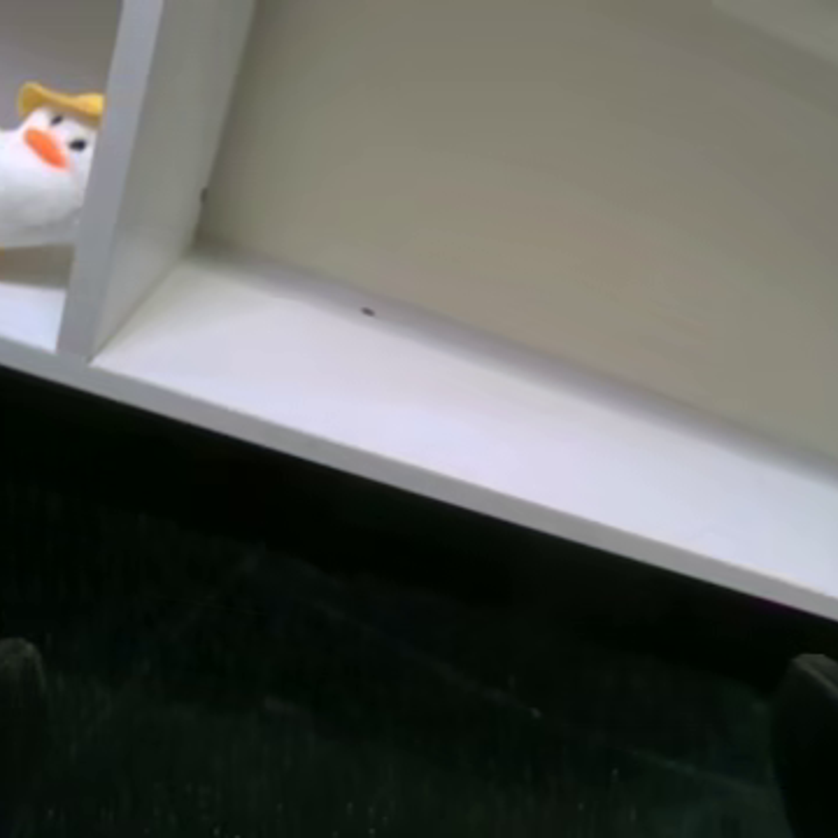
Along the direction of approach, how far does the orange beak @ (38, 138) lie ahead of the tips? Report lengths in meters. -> 0.249 m
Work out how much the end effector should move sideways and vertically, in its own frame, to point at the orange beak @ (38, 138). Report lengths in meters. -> Left: 0.155 m and up: 0.031 m
